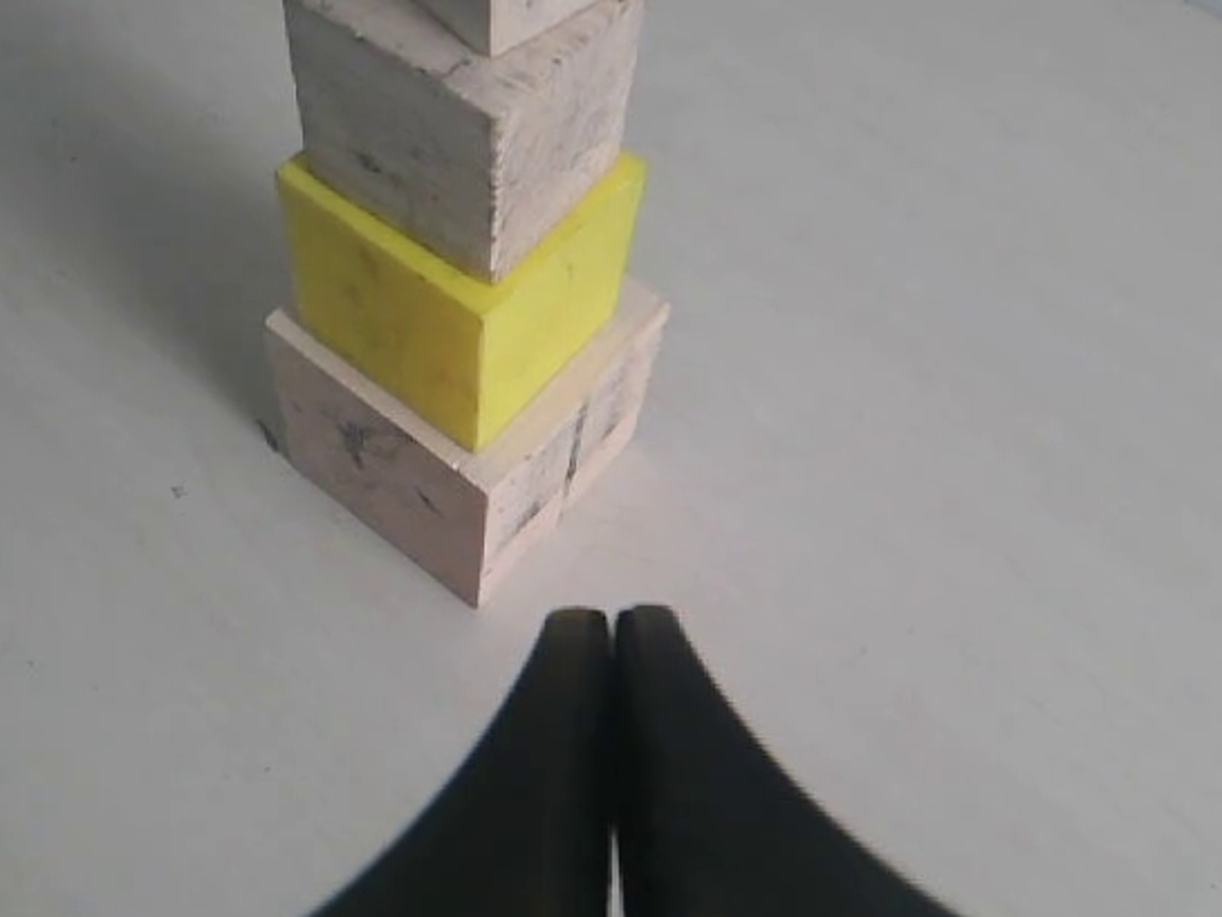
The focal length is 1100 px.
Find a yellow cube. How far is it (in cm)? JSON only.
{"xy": [463, 348], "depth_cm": 24.3}
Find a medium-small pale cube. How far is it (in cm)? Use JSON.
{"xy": [458, 510], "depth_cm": 29.2}
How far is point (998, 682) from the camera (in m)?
0.345
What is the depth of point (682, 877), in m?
0.070
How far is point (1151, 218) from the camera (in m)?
0.473
